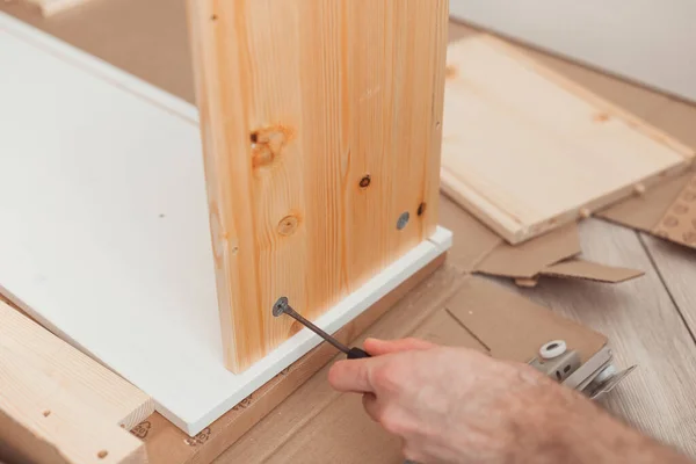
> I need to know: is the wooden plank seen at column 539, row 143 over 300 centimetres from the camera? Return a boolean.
False
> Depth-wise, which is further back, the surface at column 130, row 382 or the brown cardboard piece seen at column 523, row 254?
The brown cardboard piece seen at column 523, row 254, I'd say.
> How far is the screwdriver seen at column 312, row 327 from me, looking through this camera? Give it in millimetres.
1046 millimetres from the camera.
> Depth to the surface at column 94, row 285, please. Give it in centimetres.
It's roughly 111.8 centimetres from the lens.
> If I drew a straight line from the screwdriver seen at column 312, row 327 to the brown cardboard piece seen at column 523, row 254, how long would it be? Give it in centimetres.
I get 31.2 centimetres.
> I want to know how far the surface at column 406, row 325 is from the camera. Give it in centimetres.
Around 115.7 centimetres.
